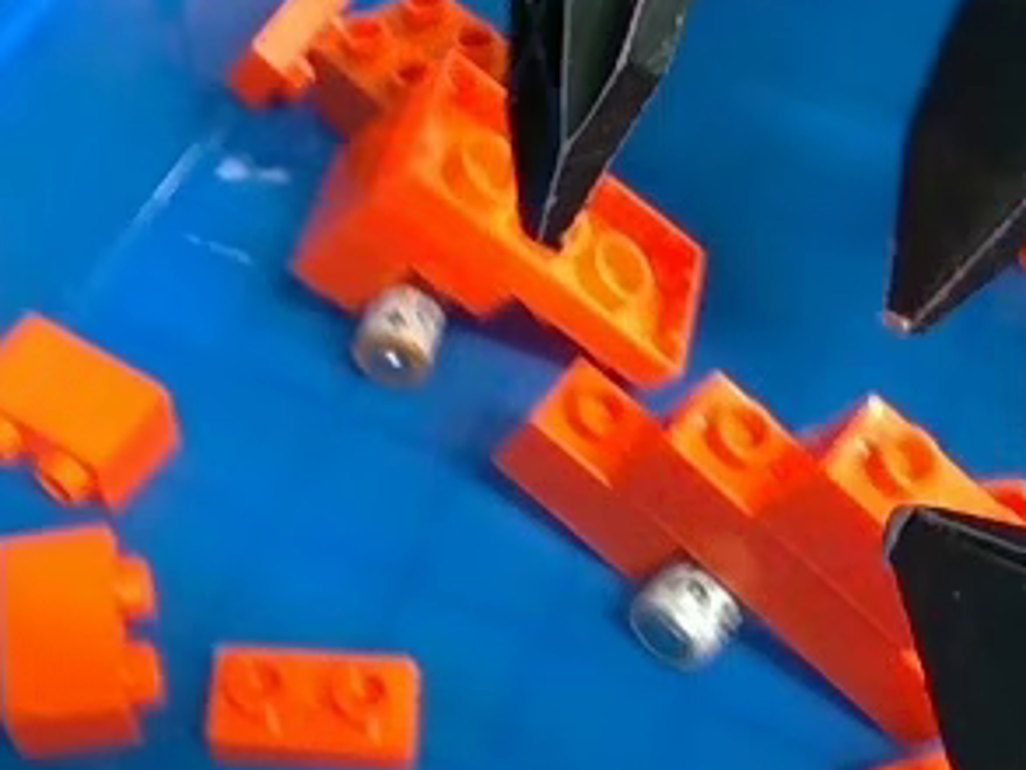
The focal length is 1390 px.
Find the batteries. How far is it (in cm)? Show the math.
Pixel: (684, 610)
Edges: (646, 581), (718, 653)
Apparent size = sqrt((718 - 646)**2 + (653 - 581)**2) = 102 px
Physical size ~ 1.5 cm
Depth = focal length * physical size / apparent size = 1390 * 1.5 / 102 = 20.4 cm
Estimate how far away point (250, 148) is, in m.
0.272
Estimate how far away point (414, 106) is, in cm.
22.6
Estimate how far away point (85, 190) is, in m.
0.243
